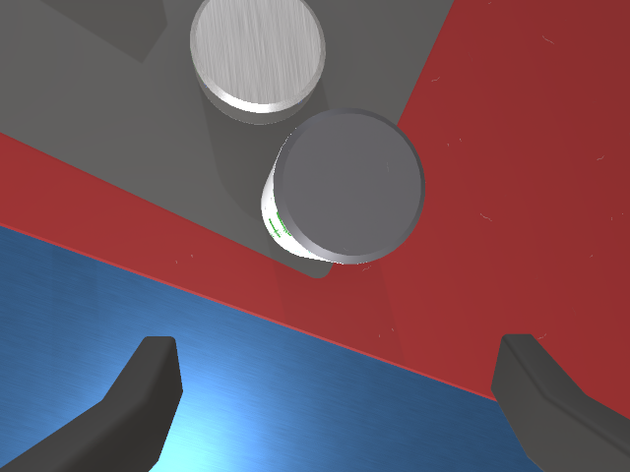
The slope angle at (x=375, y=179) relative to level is 0 degrees.
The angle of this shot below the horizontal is 80 degrees.
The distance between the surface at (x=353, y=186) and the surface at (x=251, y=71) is 0.12 metres.
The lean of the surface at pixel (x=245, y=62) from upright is 90 degrees.
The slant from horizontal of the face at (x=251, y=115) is 89 degrees.
